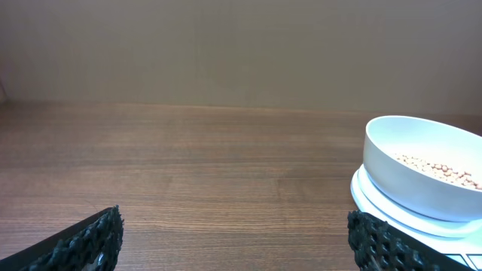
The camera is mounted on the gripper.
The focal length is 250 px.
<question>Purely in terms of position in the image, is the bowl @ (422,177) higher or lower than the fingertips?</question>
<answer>higher</answer>
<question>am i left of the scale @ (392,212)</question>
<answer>yep</answer>
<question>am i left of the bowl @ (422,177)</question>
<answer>yep</answer>
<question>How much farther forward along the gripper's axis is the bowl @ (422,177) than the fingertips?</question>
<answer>131 mm</answer>
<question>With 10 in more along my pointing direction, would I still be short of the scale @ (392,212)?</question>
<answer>nope</answer>
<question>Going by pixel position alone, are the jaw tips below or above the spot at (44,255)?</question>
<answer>above</answer>
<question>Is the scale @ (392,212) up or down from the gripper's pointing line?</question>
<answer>down</answer>
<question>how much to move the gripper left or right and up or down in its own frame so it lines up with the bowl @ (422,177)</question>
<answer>right 182 mm / down 73 mm</answer>
